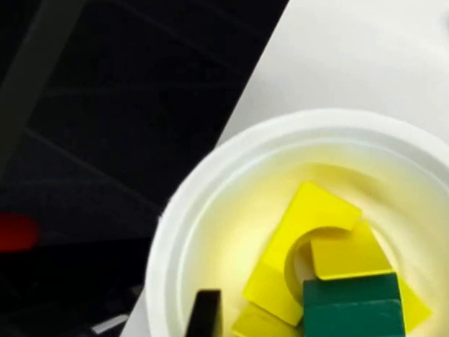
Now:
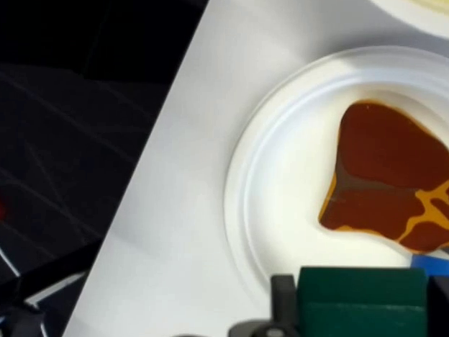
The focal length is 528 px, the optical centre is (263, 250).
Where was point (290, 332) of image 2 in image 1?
on the gripper
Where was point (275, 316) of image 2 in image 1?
on the gripper
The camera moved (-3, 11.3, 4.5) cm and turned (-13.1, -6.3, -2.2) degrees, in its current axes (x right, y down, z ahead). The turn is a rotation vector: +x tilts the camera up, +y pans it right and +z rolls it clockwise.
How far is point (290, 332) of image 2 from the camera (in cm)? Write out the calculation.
In image 1: it moves with the camera, so can't triangulate
Depth ≈ 12.7 cm
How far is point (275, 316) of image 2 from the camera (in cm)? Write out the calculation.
In image 1: it moves with the camera, so can't triangulate
Depth ≈ 14.0 cm
